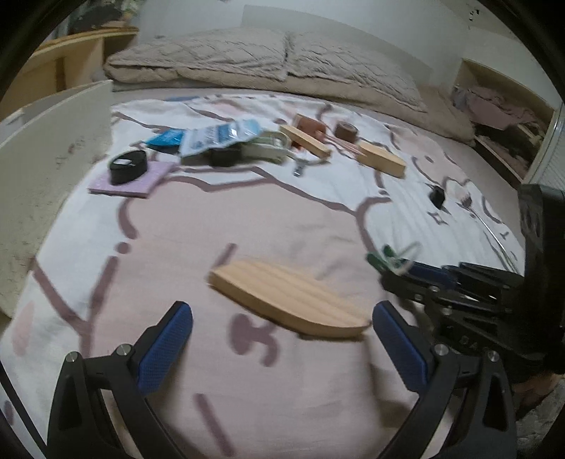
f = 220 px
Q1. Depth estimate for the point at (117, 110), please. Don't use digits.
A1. eleven inches

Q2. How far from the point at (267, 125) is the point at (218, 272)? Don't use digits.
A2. eleven inches

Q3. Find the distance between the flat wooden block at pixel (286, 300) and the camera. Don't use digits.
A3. five inches

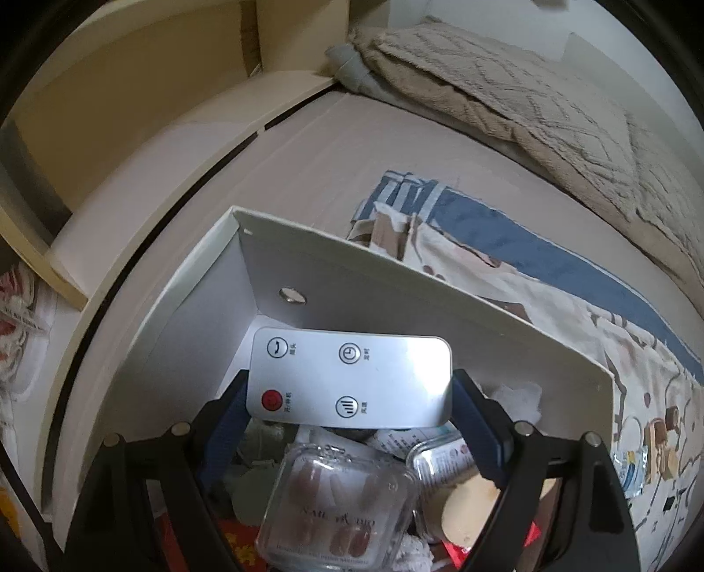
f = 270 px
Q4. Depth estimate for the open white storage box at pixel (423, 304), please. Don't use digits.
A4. five inches

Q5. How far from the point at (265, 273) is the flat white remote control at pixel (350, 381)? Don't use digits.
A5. four inches

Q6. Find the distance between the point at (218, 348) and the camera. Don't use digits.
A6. six inches

